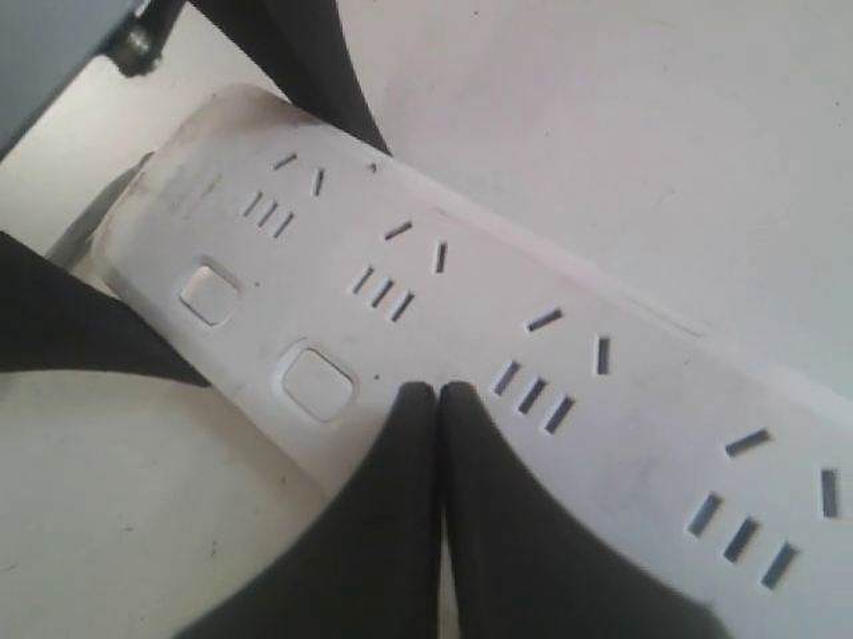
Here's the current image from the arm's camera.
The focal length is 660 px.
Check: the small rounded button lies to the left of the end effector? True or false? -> true
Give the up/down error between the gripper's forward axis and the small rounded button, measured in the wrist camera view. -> up by 0.3 in
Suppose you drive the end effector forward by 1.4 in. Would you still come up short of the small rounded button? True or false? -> false
